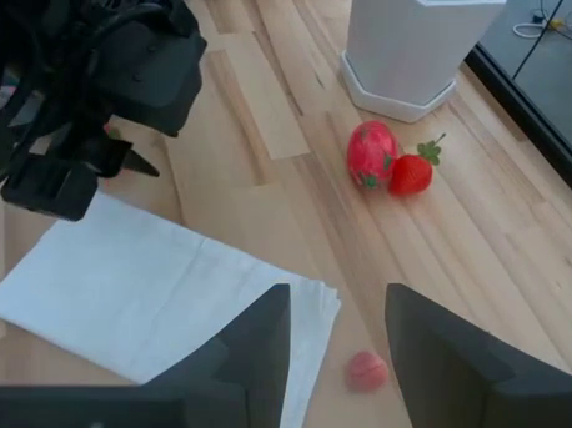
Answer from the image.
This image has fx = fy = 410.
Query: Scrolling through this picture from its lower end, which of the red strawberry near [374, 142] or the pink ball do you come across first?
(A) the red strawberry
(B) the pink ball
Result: B
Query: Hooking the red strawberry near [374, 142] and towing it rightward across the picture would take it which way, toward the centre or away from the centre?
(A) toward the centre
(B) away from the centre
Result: B
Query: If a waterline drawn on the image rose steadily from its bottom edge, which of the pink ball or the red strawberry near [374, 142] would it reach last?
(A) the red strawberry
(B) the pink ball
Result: A
